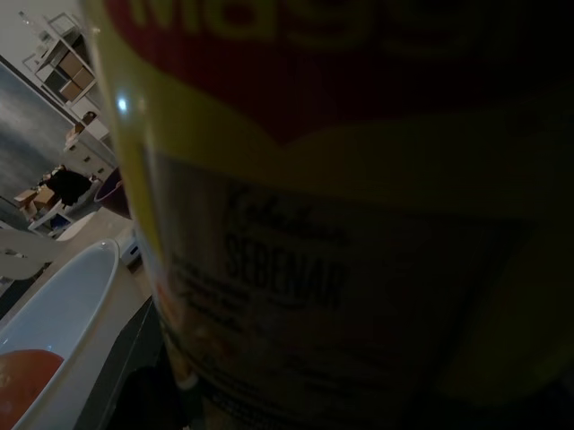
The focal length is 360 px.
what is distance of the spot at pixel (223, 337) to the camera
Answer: 0.066m.
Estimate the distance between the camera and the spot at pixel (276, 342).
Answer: 0.063m.
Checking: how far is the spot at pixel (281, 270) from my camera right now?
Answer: 0.056m.
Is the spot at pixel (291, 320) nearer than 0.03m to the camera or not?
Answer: No.
